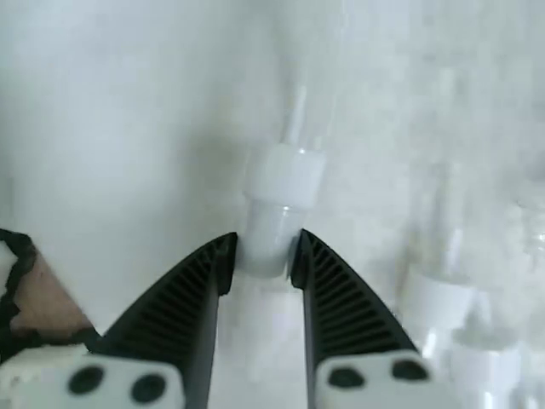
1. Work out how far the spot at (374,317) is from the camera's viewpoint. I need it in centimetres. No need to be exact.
10
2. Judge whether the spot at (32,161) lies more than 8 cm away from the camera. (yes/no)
yes
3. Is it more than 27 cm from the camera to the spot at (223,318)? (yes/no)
no
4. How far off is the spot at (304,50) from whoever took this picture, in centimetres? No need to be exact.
16
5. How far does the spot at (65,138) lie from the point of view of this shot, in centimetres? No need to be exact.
17
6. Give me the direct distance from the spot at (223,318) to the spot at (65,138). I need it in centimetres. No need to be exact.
11
